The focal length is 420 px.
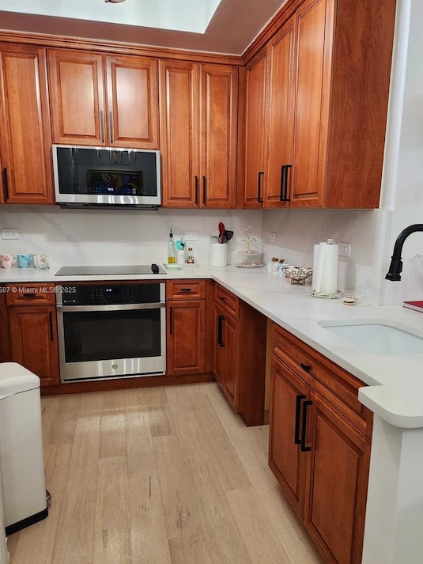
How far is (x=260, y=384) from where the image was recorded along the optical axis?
269 centimetres

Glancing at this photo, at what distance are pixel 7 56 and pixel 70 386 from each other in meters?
2.36

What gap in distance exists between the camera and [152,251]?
12.1 ft

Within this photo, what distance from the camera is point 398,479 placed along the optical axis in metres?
1.04

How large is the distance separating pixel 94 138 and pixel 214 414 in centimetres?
217

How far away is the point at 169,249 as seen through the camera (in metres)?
3.61

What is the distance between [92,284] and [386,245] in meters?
1.99

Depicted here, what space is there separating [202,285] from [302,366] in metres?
1.64

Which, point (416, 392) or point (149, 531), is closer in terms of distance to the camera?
point (416, 392)

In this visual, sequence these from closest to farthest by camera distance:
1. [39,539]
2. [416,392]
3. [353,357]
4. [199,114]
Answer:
[416,392]
[353,357]
[39,539]
[199,114]

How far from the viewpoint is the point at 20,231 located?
11.2 ft

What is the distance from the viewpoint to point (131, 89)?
3.18 meters

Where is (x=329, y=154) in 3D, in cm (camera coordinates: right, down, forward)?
(57, -61, 204)

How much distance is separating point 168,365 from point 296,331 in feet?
5.86

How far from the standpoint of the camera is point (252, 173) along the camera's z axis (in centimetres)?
323

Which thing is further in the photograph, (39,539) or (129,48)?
(129,48)

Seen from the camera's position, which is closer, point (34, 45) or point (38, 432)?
point (38, 432)

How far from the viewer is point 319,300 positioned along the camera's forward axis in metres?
2.21

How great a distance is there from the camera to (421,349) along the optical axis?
1.68 m

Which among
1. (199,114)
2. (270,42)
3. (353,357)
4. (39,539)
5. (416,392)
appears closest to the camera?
(416,392)

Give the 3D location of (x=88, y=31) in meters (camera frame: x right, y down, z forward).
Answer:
(-0.84, -1.70, 2.94)

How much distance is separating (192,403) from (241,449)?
0.70 m

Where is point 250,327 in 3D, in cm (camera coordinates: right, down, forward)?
(24, 29, 260)
